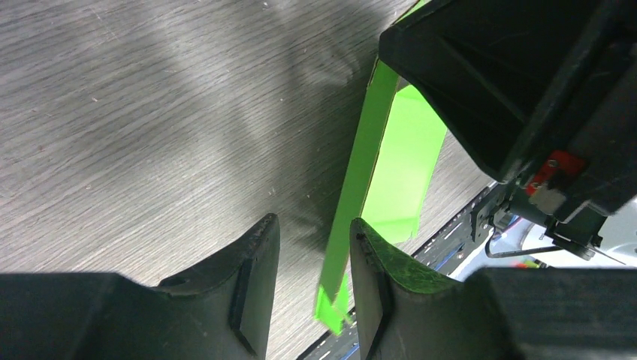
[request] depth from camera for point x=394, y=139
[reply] It's roughly 25.9 centimeters from the lens.
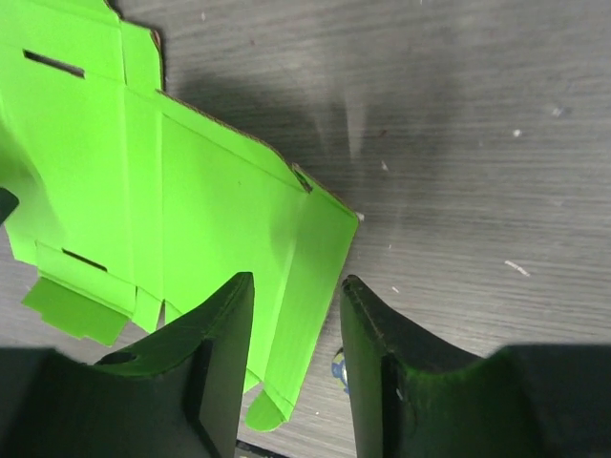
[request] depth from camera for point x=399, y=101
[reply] It's roughly 14.0 centimeters from the lens.
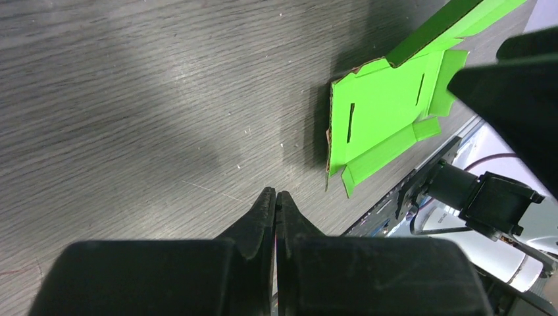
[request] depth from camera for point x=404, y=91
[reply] It's roughly 27.4 centimeters from the lens.
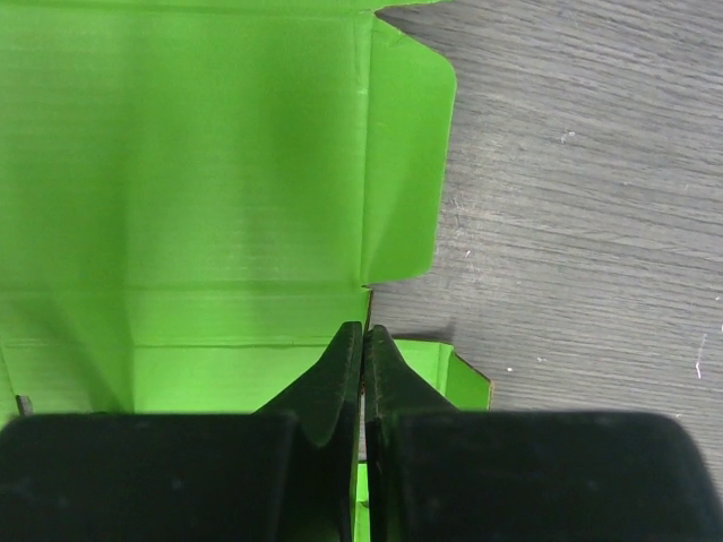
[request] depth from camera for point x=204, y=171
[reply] It's roughly 14.7 centimeters from the lens.
